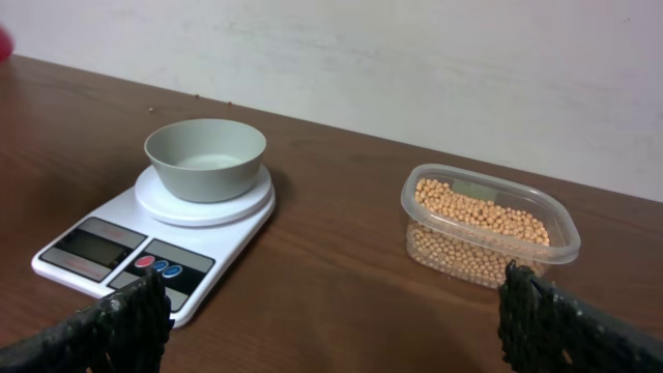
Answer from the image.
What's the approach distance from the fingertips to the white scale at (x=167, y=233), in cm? 19.1 centimetres
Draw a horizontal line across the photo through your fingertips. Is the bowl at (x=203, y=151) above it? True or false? True
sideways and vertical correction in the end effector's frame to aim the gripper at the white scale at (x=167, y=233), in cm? 15.1 centimetres to the left, 9.9 centimetres down
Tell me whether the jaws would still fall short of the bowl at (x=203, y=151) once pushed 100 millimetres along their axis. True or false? True
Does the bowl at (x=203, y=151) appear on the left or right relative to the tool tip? Left
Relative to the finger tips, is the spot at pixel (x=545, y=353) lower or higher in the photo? Lower
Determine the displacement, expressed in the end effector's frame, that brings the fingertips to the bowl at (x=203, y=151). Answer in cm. 14.8 centimetres to the left, 5.6 centimetres down, 30.0 centimetres forward
